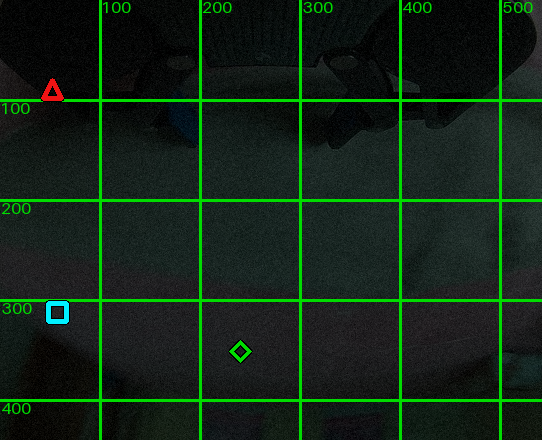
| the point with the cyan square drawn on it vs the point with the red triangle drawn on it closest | the point with the red triangle drawn on it |
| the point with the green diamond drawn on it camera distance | 45.3cm |
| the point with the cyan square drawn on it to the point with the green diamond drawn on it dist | 40.3cm |
